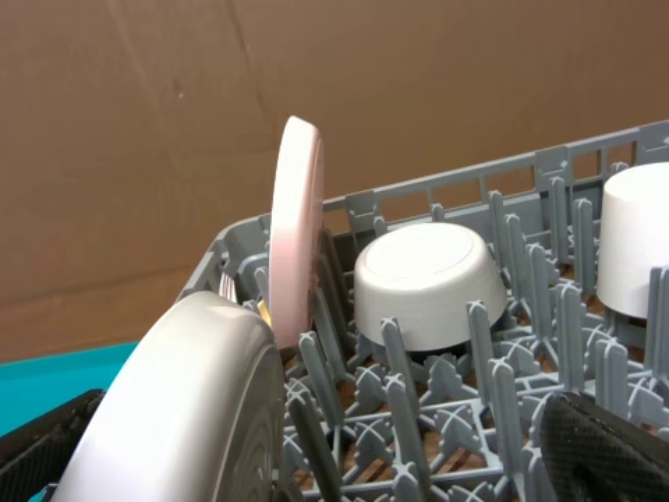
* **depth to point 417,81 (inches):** 21.4
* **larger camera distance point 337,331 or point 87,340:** point 87,340
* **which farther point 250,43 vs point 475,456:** point 250,43
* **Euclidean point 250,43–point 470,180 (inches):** 12.3
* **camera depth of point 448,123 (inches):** 22.1
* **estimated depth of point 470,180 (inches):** 17.6
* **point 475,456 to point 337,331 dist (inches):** 6.1
